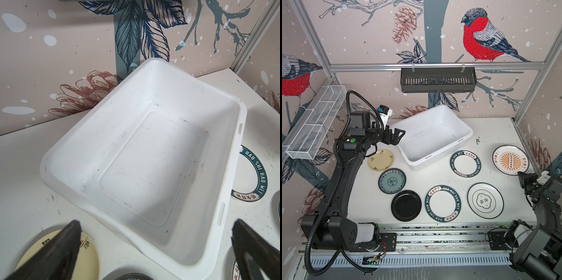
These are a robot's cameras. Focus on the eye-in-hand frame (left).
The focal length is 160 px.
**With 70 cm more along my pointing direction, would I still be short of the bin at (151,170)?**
No.

